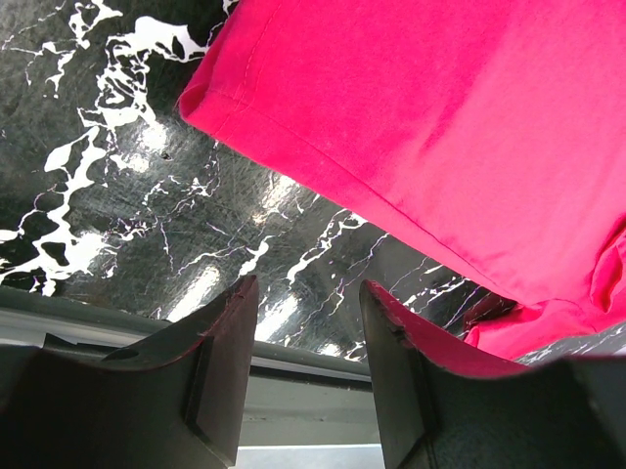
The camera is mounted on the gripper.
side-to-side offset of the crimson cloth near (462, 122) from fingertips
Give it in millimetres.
right by 84
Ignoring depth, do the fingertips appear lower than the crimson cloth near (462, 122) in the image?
yes
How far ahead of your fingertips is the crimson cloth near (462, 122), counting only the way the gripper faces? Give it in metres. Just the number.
0.106
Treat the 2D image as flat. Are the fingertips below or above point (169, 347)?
above
